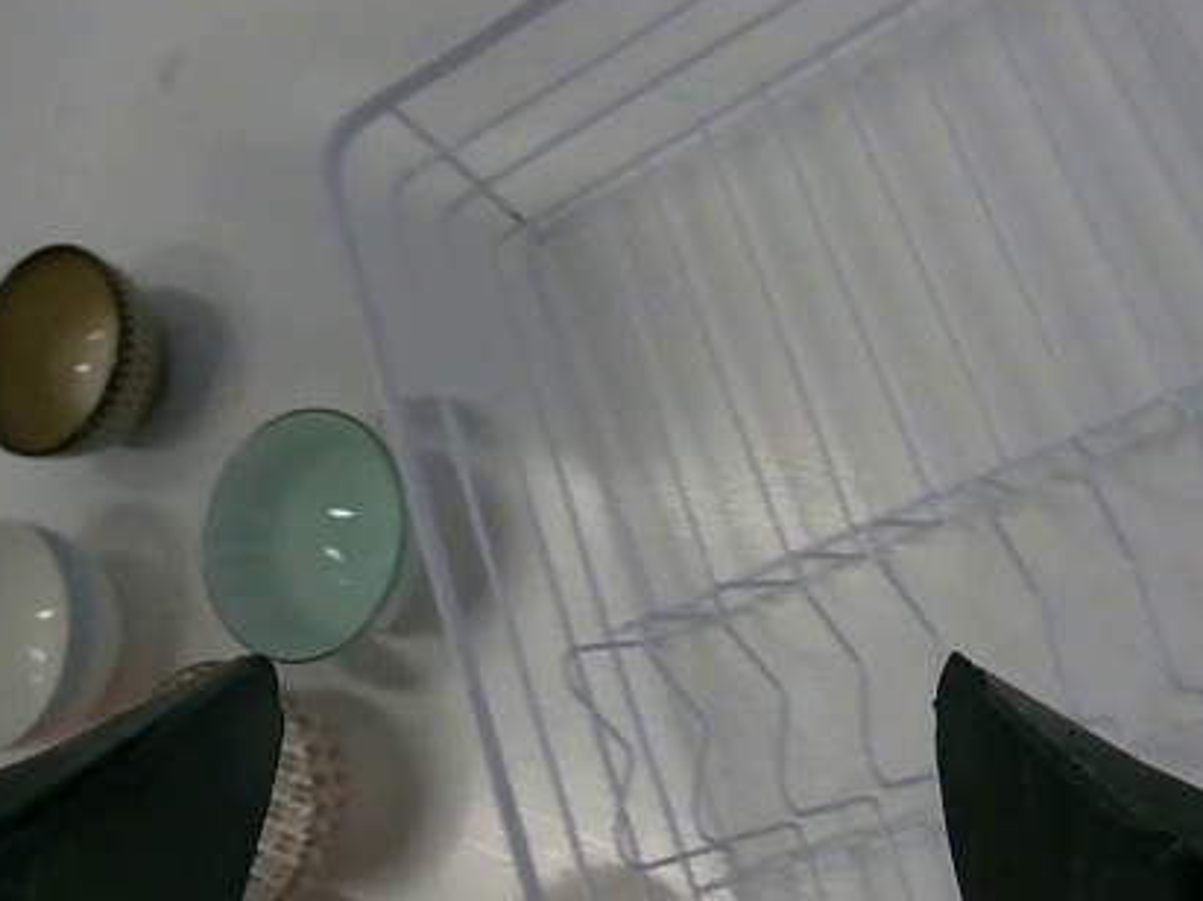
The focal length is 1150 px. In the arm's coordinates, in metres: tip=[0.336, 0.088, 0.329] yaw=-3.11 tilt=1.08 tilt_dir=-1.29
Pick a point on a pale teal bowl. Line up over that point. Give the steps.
Pale teal bowl: pixel (305, 522)
Where the gripper would land: (995, 706)
Gap right in the image ≈ -0.309 m
Gap up in the image ≈ 0.087 m
Image right, in the arm's axes = (cos(yaw), sin(yaw)) = (cos(-3.11), sin(-3.11)) = (-1.000, -0.032)
Image up, in the arm's axes = (-sin(yaw), cos(yaw)) = (0.032, -1.000)
Move = gap right · image right + gap up · image up = -0.309 · (-1.000, -0.032) + 0.087 · (0.032, -1.000) = (0.312, -0.077) m
Target = tip + move = (0.336, 0.088) + (0.312, -0.077) = (0.648, 0.011) m
Distance to move = √(0.312² + (-0.077)²) = 0.321 m
Already lined up (within 0.02 m)? 0.321 ≥ 0.02, so no
